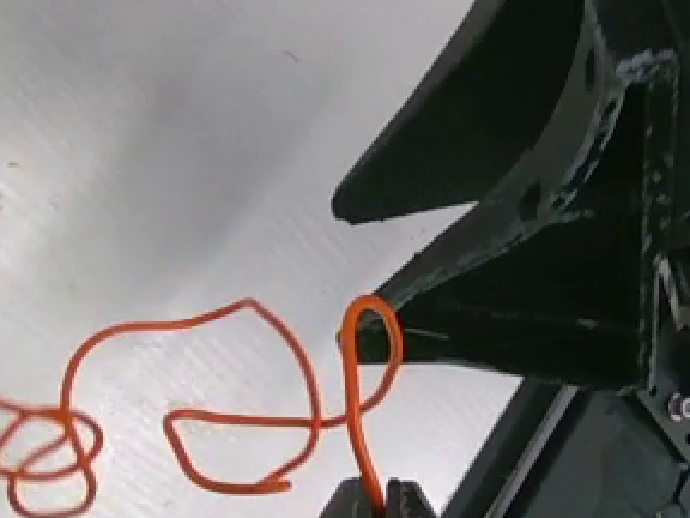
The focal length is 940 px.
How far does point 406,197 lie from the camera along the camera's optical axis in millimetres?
279

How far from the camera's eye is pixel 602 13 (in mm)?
172

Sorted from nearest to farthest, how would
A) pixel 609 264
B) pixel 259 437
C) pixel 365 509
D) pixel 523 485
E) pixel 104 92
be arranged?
1. pixel 365 509
2. pixel 609 264
3. pixel 104 92
4. pixel 259 437
5. pixel 523 485

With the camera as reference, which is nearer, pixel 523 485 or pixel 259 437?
pixel 259 437

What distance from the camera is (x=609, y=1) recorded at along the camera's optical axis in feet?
0.569

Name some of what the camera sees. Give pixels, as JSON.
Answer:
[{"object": "red wire", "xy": [202, 430]}]

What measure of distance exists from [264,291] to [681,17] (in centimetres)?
19.6

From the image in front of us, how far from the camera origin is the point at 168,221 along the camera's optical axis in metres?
0.314

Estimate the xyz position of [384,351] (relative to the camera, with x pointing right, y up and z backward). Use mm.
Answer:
(10, -24, -243)

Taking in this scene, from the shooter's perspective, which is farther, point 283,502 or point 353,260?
point 353,260

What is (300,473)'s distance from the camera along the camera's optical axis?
338mm

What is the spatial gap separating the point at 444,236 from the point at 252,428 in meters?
0.133

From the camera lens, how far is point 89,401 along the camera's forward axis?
0.967 feet

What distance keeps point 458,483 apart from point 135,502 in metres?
0.143

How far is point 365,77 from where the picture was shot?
36.3 centimetres

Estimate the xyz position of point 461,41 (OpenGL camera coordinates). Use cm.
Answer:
(3.0, 5.5, -24.9)

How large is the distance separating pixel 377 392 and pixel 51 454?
11.4 cm

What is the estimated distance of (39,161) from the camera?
0.291m
